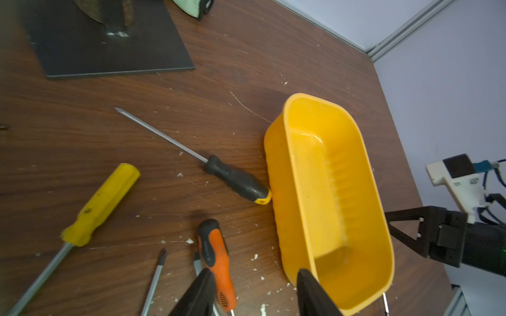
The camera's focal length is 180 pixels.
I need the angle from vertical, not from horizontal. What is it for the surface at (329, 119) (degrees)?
9°
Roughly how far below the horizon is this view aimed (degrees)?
54°
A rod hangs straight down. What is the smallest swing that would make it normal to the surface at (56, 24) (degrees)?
1°
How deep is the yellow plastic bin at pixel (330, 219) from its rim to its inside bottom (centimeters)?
5.9 centimeters
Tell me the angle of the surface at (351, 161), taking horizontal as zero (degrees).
81°
